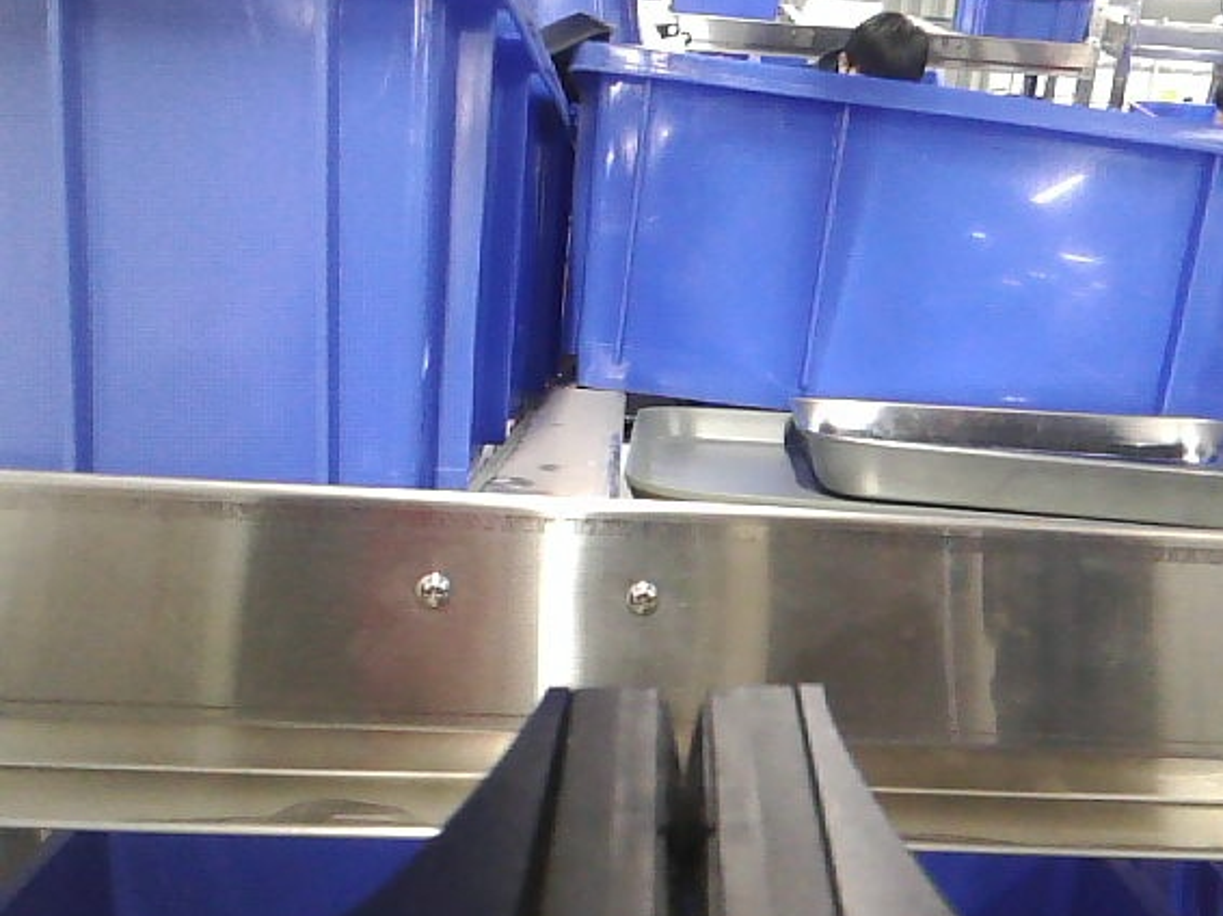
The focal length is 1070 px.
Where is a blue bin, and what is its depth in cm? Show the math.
Location: (923, 243)
Opposite edges: (961, 403), (996, 98)
Size in pixels = sqrt((996 - 961)^2 + (403 - 98)^2) = 307 px
Physical size ≈ 15.3 cm
Depth = focal length * physical size / size in pixels = 1070 * 15.3 / 307 = 53.3 cm
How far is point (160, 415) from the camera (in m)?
0.304
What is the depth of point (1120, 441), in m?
0.557
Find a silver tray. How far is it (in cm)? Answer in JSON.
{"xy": [1217, 482], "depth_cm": 43.0}
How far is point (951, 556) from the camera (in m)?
0.302
